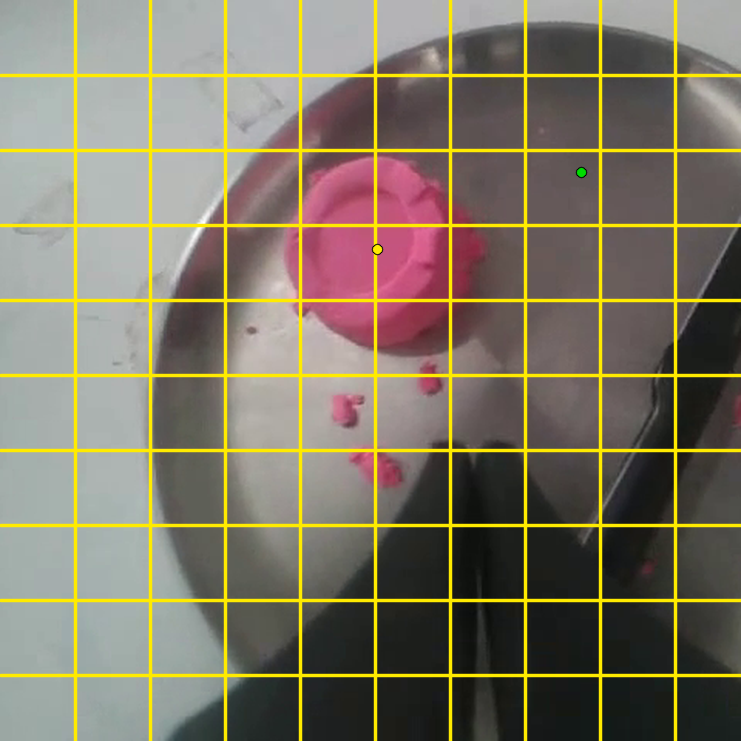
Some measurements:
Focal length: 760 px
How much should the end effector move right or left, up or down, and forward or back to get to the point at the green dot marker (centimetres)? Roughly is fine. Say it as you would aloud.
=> Five centimetres right; three centimetres up; nineteen centimetres forward.
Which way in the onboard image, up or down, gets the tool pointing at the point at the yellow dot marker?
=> Up.
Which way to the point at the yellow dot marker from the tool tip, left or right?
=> Left.
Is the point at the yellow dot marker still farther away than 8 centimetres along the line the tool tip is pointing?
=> Yes.
